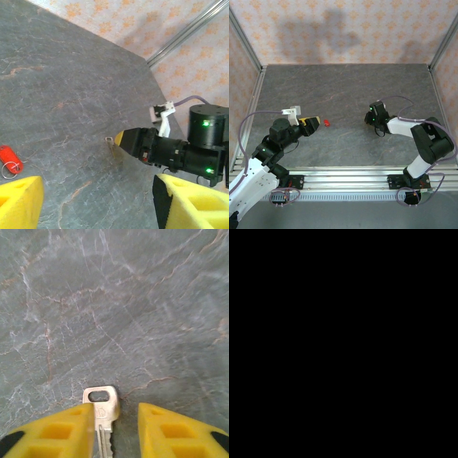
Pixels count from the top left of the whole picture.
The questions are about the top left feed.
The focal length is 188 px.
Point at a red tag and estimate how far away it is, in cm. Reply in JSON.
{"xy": [7, 155], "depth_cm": 27.9}
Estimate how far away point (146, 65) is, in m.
0.88
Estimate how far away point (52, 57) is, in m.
0.47
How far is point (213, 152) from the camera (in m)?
0.29
